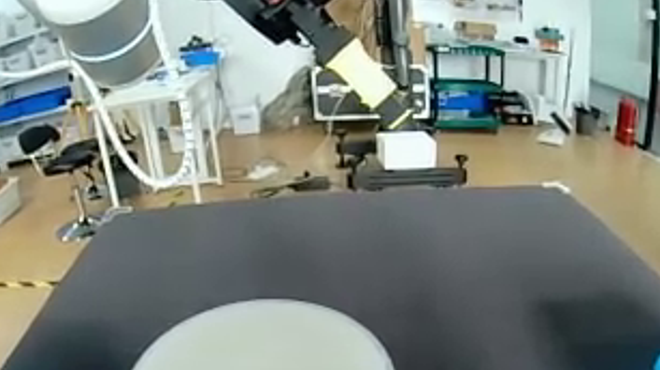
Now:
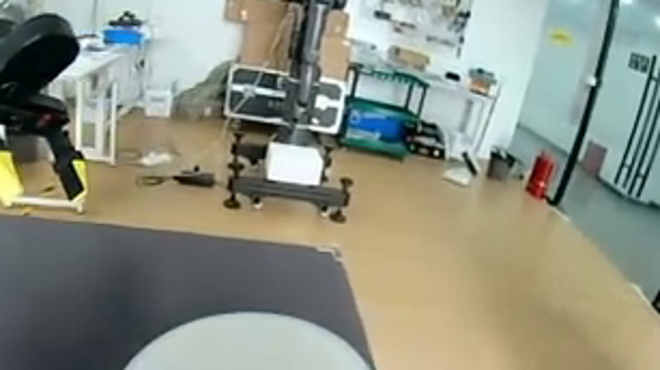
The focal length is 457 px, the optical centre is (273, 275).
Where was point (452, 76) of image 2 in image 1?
[521, 40]
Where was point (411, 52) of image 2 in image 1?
[477, 24]
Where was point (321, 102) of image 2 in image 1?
[414, 85]
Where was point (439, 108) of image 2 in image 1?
[517, 74]
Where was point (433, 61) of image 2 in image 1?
[499, 29]
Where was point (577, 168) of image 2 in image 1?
[657, 108]
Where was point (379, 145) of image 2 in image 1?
[470, 121]
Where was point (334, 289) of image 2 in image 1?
[585, 217]
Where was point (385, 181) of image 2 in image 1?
[486, 156]
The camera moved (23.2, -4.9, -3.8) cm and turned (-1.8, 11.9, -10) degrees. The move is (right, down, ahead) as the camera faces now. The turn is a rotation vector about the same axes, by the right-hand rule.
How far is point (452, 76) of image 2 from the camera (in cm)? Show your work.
In image 1: (521, 40)
Lens distortion: too large to triangulate
Depth ~ 389.8 cm
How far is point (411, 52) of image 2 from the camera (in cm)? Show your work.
In image 1: (477, 24)
Lens distortion: too large to triangulate
Depth ~ 375.7 cm
